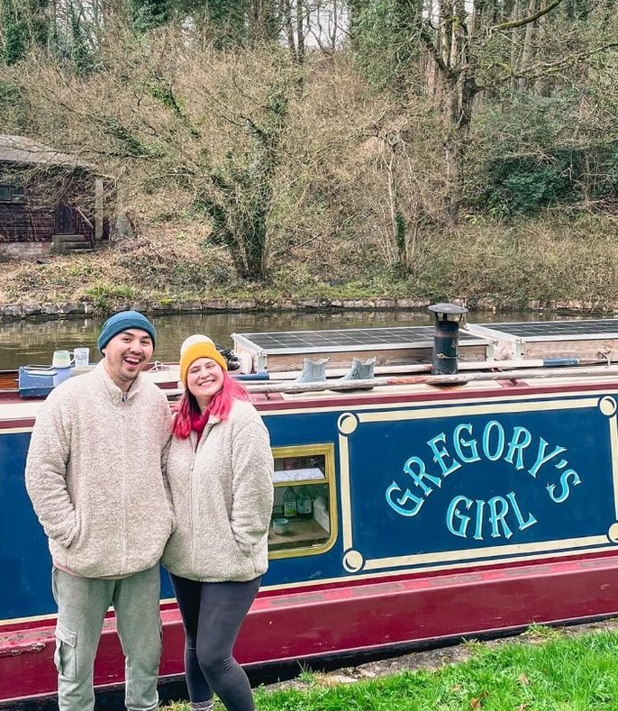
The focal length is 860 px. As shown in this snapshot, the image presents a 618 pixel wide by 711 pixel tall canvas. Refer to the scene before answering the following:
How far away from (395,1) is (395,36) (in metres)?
1.08

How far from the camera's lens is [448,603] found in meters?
4.76

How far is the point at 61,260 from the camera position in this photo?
2637 cm

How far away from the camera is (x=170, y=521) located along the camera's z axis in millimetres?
3179

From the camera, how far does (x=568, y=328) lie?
19.8 ft

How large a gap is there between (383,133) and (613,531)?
19.0 meters

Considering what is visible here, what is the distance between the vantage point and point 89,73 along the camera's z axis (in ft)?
101

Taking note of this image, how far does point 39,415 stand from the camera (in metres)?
3.02

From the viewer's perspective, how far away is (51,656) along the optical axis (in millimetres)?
4171

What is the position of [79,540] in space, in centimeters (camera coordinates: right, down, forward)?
(-81, 65, 305)

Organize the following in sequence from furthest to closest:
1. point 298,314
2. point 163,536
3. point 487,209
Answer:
point 487,209 > point 298,314 > point 163,536

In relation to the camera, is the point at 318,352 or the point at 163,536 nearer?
the point at 163,536

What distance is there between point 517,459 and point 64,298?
62.4ft

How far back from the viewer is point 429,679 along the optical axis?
4.13 m

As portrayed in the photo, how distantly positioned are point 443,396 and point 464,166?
74.8ft

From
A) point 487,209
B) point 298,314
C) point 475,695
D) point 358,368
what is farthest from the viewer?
point 487,209

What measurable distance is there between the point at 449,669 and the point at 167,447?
2004mm

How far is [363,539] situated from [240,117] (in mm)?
18578

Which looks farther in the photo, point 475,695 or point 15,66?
point 15,66

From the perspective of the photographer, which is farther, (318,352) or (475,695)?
(318,352)

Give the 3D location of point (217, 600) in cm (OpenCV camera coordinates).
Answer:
(-33, 90, 316)

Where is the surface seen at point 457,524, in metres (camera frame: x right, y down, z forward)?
(0.84, 0.96, 4.88)

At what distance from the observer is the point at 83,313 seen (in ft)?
71.5
